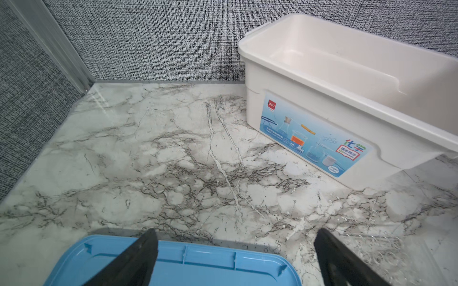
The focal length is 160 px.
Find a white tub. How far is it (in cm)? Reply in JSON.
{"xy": [366, 88], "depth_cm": 35.5}
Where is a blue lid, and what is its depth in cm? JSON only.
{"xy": [204, 265], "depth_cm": 23.2}
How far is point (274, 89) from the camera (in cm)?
27.2
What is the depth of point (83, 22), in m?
0.408
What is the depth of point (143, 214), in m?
0.272
